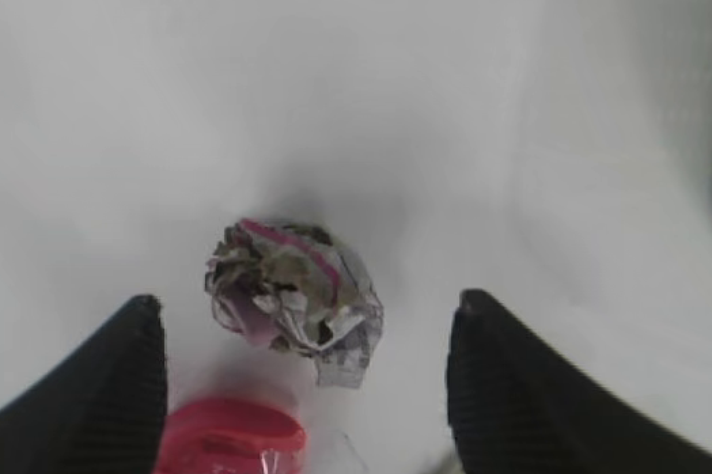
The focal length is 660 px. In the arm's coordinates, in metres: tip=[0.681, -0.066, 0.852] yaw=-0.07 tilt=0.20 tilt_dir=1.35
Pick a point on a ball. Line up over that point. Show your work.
Ball: pixel (296, 300)
Going straight down, the gripper lands at: (298, 255)
Error right in the picture: about 0.000 m
Error up in the picture: about -0.012 m
Picture right, in the arm's axes = (cos(yaw), sin(yaw)) = (cos(-0.07), sin(-0.07)) = (0.998, -0.070)
Picture up, in the arm's axes = (-sin(yaw), cos(yaw)) = (0.070, 0.998)
Move = error right * picture right + error up * picture up = 0.000 * (0.998, -0.070) + (-0.012) * (0.070, 0.998) = (-0.001, -0.012) m
Target = tip + move = (0.681, -0.066) + (-0.001, -0.012) = (0.680, -0.078) m
Length of the move = sqrt((-0.001)^2 + (-0.012)^2) = 0.012 m
Lined up already (within 0.02 m)? 0.012 < 0.02, so yes
